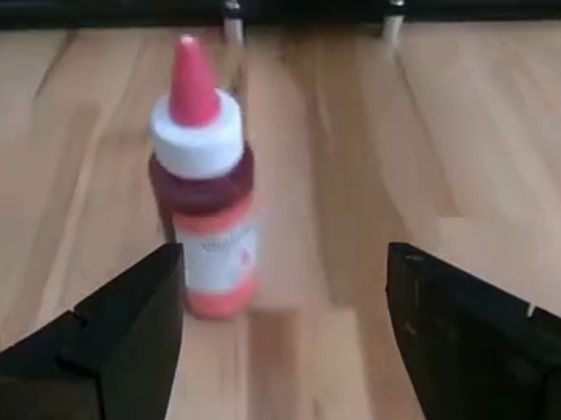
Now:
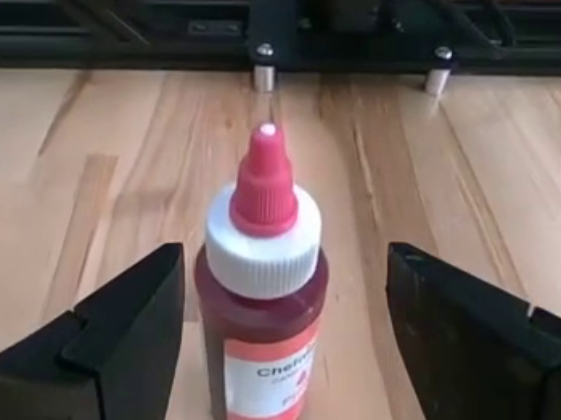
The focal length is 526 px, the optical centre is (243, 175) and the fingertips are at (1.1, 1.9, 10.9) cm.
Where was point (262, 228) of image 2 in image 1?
[194, 123]
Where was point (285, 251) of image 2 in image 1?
[213, 139]
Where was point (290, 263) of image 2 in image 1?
[217, 147]
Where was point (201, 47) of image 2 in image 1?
[176, 5]
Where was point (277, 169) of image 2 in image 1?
[203, 77]
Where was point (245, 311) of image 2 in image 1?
[186, 191]
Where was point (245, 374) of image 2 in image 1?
[194, 250]
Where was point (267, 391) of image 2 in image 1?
[214, 265]
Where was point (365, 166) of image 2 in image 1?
[323, 109]
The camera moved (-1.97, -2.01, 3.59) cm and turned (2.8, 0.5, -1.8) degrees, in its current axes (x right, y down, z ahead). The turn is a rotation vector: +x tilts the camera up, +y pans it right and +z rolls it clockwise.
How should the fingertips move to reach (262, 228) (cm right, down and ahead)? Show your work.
Same point in image 1: (194, 123)
Lens distortion: small
Without the rotation = (194, 123) rotated by (-2.8, -0.5, 1.8) degrees = (191, 147)
Disparity in y = 147 - 228 = -81 px
Pixels from centre = 147 - 175 = -28 px
Depth = (focal length * move down - pixels from centre * move ahead) / disparity = (526 * (-2.01) - (-28) * 3.59) / (-81) = (-1057.26 - (-100.52)) / (-81) = -956.74 / (-81) = 11.8 cm
Right of the camera = (x - centre x) * depth / focal length = (262 - 243) * 11.8 / 526 = 0.4 cm
Down from the camera = (y - centre y) * depth / focal length = (228 - 175) * 11.8 / 526 = 1.2 cm
Offset = (right, down, depth) - fingertips = (0.4, 1.2, 11.8) - (1.1, 1.9, 10.9) = (-0.7, -0.7, 0.9) cm
Between the fingers? maybe
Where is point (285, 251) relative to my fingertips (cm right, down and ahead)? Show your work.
Same point in image 1: (213, 139)
Lens distortion: small
Without the rotation = (213, 139) rotated by (-2.8, -0.5, 1.8) degrees = (209, 164)
Disparity in y = 164 - 251 = -87 px
Pixels from centre = 164 - 175 = -11 px
Depth = (focal length * move down - pixels from centre * move ahead) / disparity = (526 * (-2.01) - (-11) * 3.59) / (-87) = (-1057.26 - (-39.49)) / (-87) = -1017.77 / (-87) = 11.7 cm
Right of the camera = (x - centre x) * depth / focal length = (285 - 243) * 11.7 / 526 = 0.9 cm
Down from the camera = (y - centre y) * depth / focal length = (251 - 175) * 11.7 / 526 = 1.7 cm
Offset = (right, down, depth) - fingertips = (0.9, 1.7, 11.7) - (1.1, 1.9, 10.9) = (-0.2, -0.2, 0.8) cm
Between the fingers? maybe
